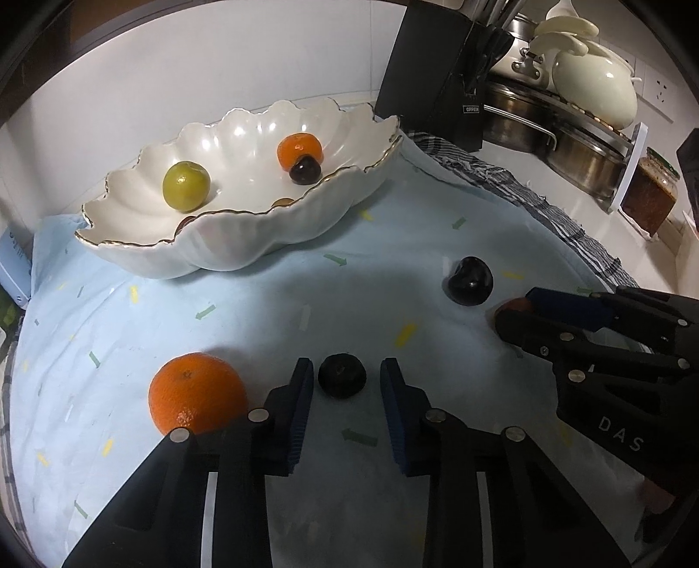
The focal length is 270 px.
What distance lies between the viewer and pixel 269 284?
16.1 cm

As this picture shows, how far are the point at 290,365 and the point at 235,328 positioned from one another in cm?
4.1

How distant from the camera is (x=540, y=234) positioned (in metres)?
0.172

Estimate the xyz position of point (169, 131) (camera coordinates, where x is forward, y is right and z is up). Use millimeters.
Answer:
(241, -228, 213)

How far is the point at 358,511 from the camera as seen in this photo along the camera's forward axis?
85 mm

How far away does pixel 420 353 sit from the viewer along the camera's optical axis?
0.429ft

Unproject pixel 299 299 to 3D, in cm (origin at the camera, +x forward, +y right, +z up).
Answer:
(15.3, -2.7, -0.2)

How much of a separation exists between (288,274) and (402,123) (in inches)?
12.58

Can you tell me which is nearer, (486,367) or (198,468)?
(198,468)

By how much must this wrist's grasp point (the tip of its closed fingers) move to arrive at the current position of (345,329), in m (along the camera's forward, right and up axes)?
(0.010, 0.000, 0.018)

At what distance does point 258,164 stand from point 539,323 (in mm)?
299

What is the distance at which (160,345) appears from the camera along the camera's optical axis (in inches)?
5.31

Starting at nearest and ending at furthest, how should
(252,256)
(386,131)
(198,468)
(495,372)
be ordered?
1. (198,468)
2. (495,372)
3. (252,256)
4. (386,131)

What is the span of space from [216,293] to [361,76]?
1.366 feet

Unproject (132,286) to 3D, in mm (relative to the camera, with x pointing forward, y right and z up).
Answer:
(162, -168, 8)

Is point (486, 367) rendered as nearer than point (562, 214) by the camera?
Yes

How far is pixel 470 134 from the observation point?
0.975ft

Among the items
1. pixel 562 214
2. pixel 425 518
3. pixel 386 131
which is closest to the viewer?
pixel 425 518

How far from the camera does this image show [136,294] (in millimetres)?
158

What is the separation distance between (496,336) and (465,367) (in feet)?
0.098

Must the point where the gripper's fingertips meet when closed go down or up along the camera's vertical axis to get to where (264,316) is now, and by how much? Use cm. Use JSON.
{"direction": "up", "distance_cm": 2.4}

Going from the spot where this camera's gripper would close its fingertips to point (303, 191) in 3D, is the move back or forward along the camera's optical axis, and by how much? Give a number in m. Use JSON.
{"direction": "forward", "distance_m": 0.091}

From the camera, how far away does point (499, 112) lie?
11.56 inches

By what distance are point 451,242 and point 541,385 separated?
0.114 metres

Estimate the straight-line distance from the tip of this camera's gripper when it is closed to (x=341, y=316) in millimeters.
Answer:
29

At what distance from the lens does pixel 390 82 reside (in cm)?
30.1

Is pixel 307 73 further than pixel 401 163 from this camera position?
Yes
